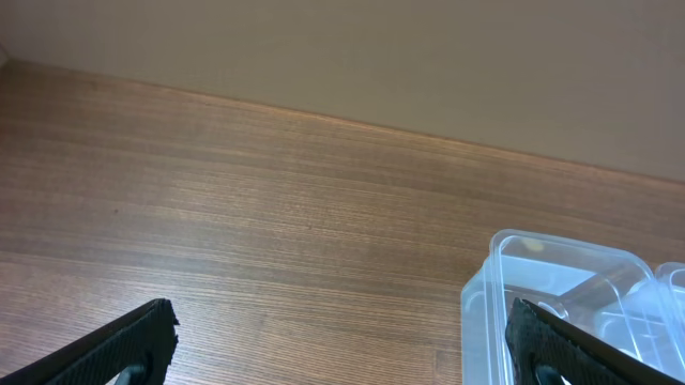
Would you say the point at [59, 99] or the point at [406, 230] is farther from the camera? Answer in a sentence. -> I'd go with the point at [59, 99].
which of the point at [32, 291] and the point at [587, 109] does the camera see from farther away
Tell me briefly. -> The point at [587, 109], by depth.
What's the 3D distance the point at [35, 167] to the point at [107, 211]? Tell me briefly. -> approx 116 mm
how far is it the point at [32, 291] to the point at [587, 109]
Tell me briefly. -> Just about 624 mm.
